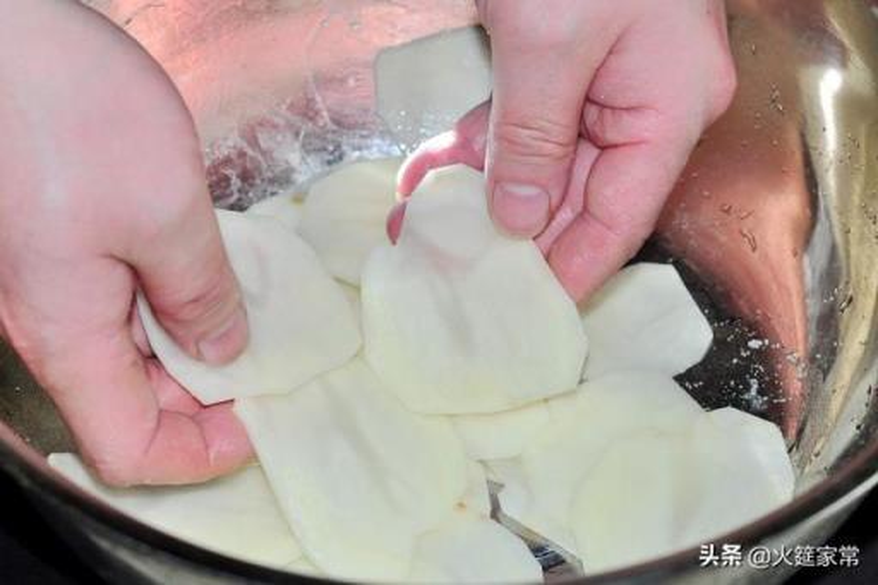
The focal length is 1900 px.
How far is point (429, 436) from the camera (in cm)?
48.4
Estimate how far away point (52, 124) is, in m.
0.40
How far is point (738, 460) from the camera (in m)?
0.48
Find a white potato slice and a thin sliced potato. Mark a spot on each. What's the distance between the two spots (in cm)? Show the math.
White potato slice: pixel (203, 512), depth: about 46.5 cm
Thin sliced potato: pixel (467, 309), depth: about 49.0 cm
Offset across the image: about 8.2 cm
Depth offset = 49.0 - 46.5 = 2.5 cm
Straight-line distance = sqrt(offset across the image^2 + depth offset^2) = sqrt(8.2^2 + 2.5^2) = 8.6 cm
